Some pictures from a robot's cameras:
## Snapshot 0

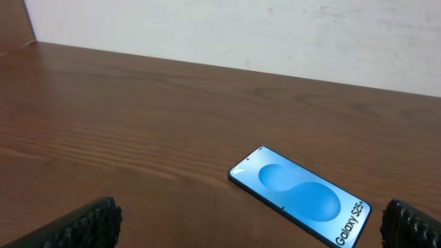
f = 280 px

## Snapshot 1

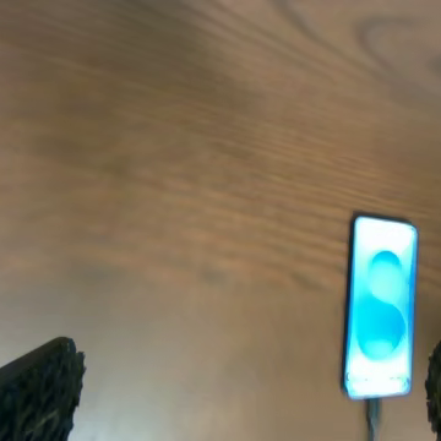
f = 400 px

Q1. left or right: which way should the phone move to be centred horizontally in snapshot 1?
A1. left

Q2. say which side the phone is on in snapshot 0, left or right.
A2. right

